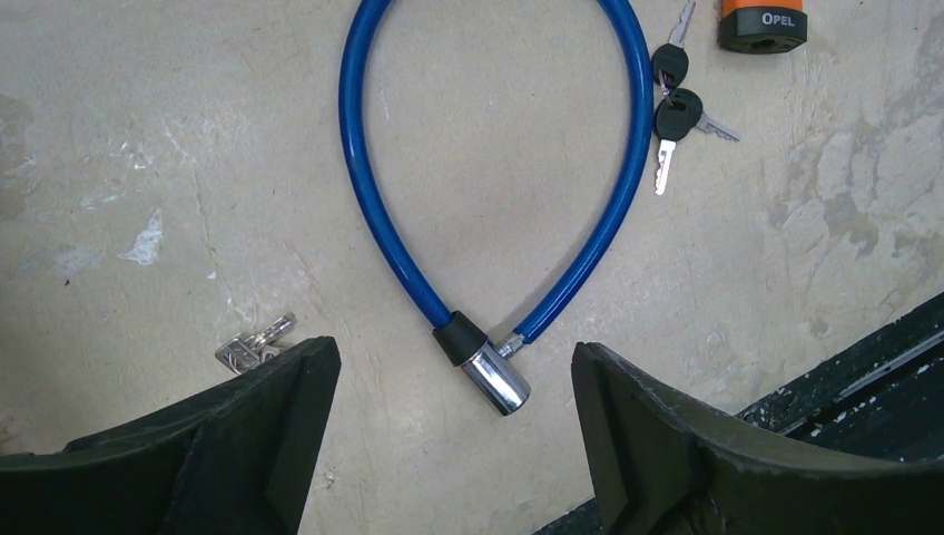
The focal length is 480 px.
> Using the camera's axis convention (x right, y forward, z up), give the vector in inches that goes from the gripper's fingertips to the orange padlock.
(6.4, 4.4, 6.2)
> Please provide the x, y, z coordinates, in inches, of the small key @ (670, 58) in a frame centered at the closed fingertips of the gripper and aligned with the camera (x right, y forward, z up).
(4.6, 4.9, 5.8)
